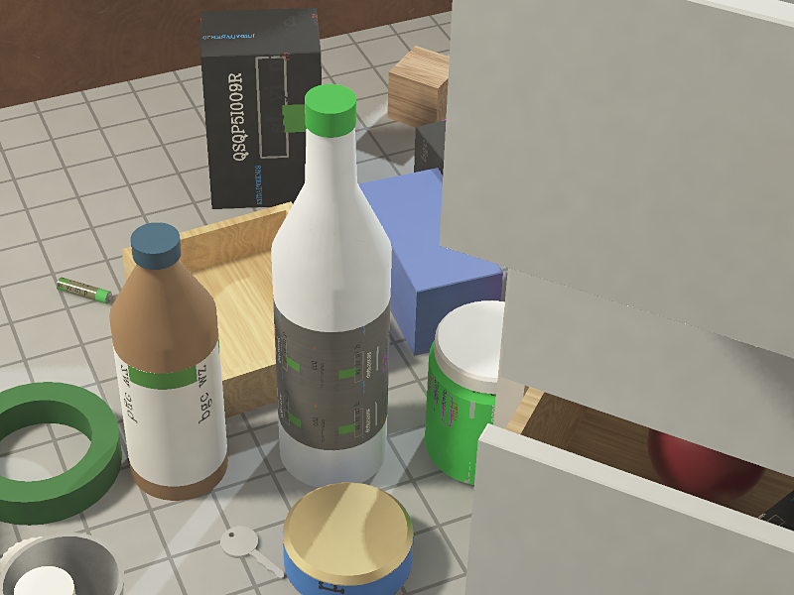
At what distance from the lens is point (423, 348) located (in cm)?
116.6

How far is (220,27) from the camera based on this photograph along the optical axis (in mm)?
1222

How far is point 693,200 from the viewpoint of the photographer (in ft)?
1.66

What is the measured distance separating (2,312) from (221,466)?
0.25m

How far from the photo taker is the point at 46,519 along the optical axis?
1.04 m

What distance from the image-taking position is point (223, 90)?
1215 millimetres

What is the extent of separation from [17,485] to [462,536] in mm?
301

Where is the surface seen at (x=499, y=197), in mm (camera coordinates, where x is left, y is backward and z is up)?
(-36, -540, 35)

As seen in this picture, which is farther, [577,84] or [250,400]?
[250,400]

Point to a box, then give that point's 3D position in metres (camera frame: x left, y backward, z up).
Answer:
[257,102], at (0.111, -1.225, 0.155)

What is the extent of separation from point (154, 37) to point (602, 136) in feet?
3.19

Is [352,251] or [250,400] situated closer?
[352,251]

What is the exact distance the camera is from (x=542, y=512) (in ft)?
2.40

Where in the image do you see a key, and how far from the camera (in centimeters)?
[246, 547], 102.6 centimeters

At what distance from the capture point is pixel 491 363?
3.324ft

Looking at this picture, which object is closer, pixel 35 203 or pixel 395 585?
pixel 395 585

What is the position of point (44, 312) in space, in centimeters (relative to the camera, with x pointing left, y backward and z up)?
(27.3, -119.6, -1.2)

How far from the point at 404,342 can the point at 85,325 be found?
245 mm

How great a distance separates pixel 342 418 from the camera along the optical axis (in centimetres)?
102.3
